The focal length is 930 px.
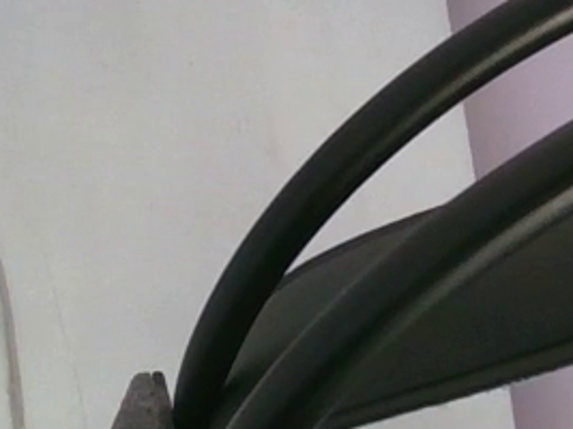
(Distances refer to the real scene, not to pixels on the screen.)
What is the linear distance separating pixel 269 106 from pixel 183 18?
90 millimetres

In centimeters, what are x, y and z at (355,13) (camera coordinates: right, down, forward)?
(5.5, -16.6, 79.0)

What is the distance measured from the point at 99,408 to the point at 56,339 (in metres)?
0.047

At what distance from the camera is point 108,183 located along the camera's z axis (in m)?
0.564

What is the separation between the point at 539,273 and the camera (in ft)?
0.342

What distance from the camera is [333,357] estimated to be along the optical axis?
0.089 metres

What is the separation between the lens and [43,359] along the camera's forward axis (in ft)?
1.641

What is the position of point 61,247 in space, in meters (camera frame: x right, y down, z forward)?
(-0.131, 0.019, 0.528)

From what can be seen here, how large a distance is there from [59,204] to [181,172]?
0.327ft

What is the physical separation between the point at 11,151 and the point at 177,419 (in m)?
0.438

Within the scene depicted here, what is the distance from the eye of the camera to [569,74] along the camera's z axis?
849 millimetres

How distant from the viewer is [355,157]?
107mm

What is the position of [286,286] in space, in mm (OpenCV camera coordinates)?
(0, 10, 125)

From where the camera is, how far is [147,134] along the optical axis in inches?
23.48

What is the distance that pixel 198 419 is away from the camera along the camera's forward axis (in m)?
0.111

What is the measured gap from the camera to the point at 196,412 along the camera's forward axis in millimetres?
112
